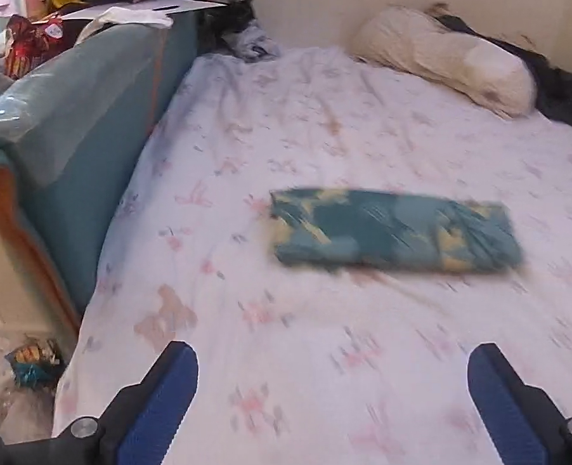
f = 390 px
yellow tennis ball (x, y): No yellow tennis ball in this image.
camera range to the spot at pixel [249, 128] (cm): 68.8
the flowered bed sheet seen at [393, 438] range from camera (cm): 28.5
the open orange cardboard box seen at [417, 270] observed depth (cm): Not in frame.
